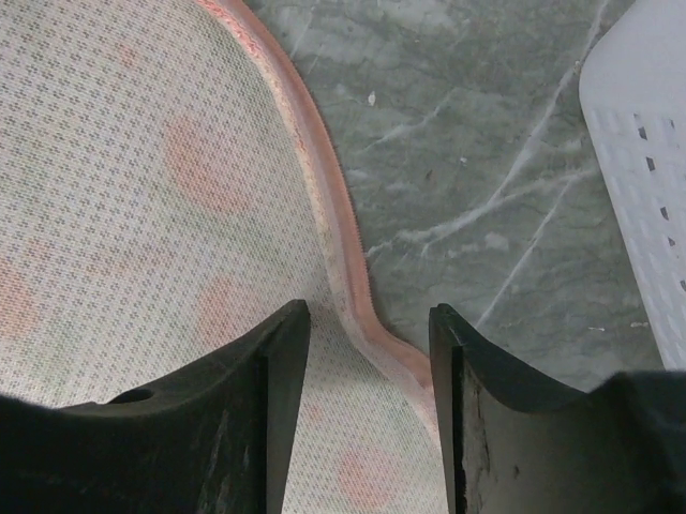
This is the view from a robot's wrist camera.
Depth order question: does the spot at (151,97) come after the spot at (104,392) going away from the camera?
nope
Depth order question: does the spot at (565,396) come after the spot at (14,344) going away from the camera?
nope
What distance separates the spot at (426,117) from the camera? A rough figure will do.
approx. 0.14m
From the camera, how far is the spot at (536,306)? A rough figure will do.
approx. 0.16m
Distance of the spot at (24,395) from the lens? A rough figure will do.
approx. 0.16m
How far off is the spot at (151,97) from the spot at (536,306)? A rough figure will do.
approx. 0.14m
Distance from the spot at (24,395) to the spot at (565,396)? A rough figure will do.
approx. 0.16m
